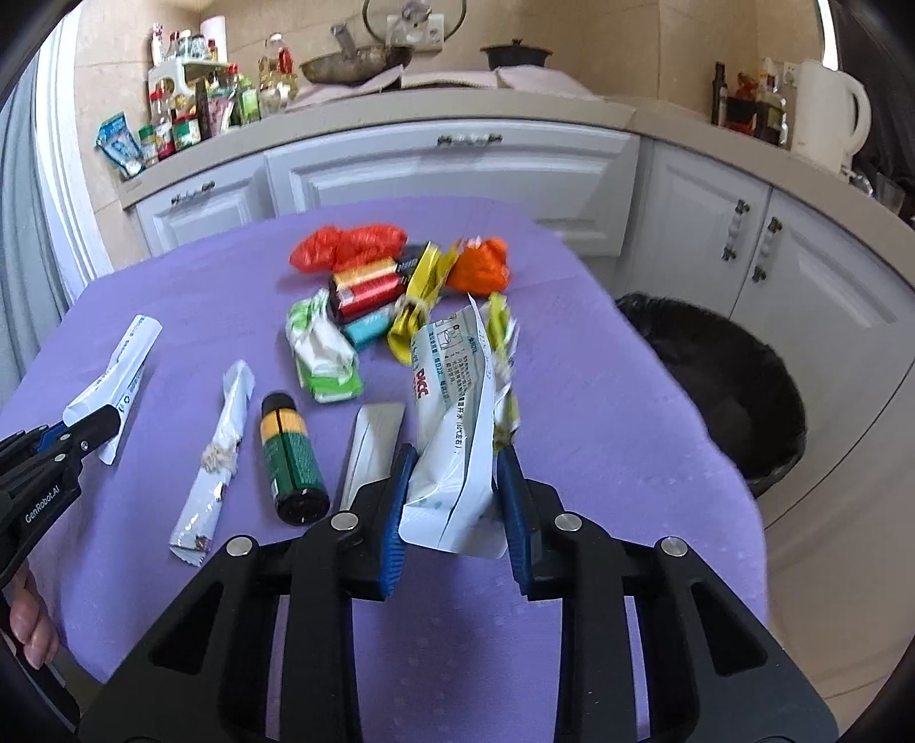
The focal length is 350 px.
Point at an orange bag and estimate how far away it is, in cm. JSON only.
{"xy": [480, 265], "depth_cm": 23.0}
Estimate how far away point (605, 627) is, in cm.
4.4
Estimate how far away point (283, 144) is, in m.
0.523
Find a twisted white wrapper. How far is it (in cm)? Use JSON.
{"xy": [220, 446], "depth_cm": 14.3}
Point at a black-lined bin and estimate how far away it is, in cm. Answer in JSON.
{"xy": [743, 366], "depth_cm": 34.4}
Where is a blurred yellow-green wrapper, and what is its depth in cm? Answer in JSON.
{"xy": [506, 348], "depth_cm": 18.6}
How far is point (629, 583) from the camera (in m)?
0.061
